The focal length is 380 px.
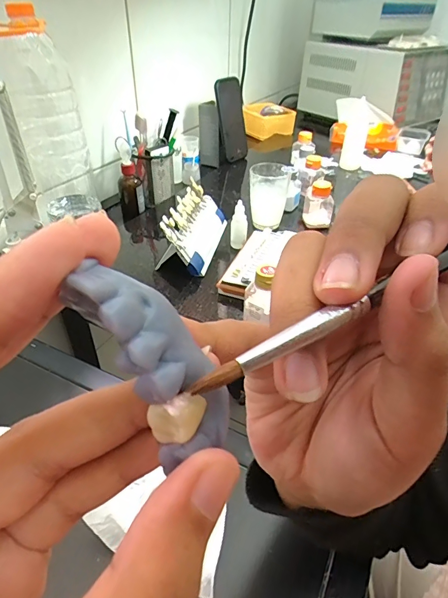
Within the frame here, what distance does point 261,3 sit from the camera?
143.4 centimetres

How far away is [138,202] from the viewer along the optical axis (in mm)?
698

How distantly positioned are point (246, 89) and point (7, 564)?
7.401ft

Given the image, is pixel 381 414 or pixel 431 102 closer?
pixel 381 414

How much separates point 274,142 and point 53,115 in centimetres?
74.2

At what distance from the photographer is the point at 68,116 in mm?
521

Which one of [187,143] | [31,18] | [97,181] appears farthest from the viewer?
[187,143]

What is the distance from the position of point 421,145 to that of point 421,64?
268mm

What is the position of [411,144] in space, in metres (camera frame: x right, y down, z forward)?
(0.468, -0.386, 0.960)

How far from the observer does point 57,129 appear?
52.7cm

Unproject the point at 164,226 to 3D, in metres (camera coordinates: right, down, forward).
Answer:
(-0.077, -0.094, 0.498)

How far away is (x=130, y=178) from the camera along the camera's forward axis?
26.53 inches

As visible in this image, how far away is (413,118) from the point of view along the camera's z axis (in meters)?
1.145

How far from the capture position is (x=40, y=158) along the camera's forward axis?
1.788 ft

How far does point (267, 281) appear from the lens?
0.413 m

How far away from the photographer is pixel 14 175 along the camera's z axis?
0.492 m

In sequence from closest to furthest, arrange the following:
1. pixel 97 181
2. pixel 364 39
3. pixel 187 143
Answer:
pixel 97 181 → pixel 187 143 → pixel 364 39

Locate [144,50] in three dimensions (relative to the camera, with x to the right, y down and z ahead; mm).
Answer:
(-222, -689, 1064)

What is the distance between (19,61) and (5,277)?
53.9 centimetres

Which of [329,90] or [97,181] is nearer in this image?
[97,181]

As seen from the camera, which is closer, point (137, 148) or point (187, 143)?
point (137, 148)

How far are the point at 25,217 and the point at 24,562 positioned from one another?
50.9cm

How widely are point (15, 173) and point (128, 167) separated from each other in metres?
0.219
